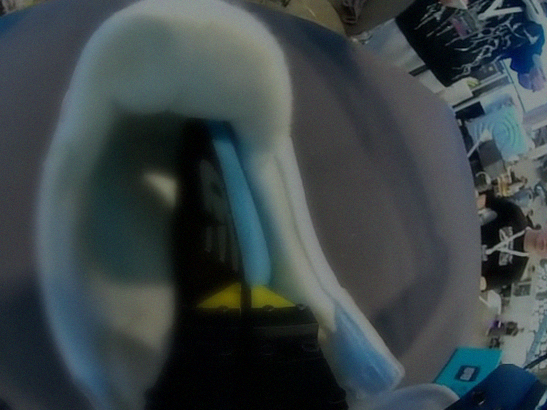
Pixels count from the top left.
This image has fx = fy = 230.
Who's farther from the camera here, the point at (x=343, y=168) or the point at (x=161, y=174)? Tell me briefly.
The point at (x=343, y=168), by depth.
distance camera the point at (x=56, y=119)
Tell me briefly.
That's 98 mm.
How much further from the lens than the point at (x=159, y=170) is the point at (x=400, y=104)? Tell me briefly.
Roughly 184 mm.
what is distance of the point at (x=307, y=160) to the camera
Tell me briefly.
That's 189 mm.
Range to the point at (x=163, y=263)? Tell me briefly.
Close to 123 mm.
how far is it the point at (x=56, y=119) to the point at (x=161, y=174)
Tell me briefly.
Looks like 92 mm.
